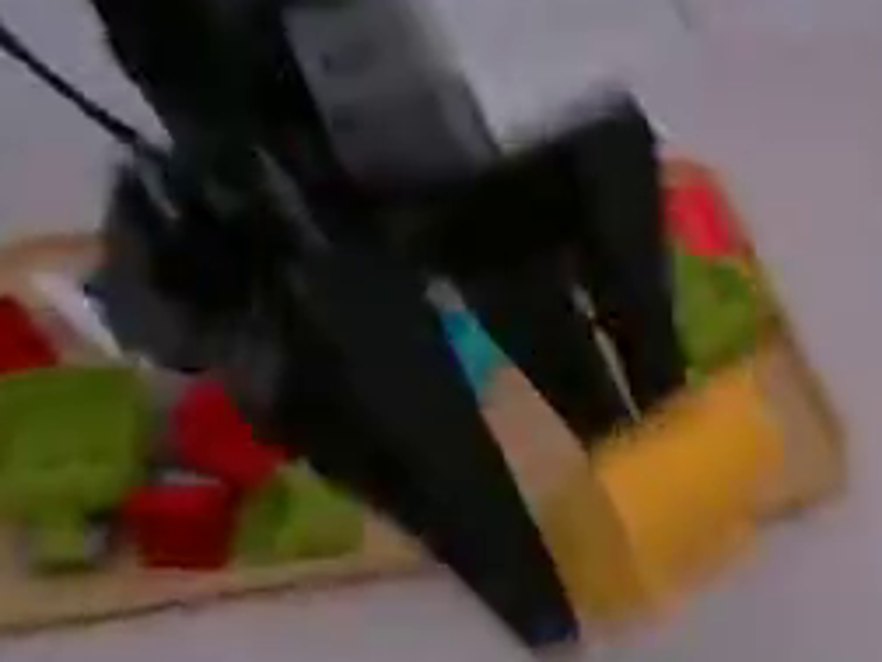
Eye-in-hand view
Width-wise, the yellow block comes in at three centimetres.
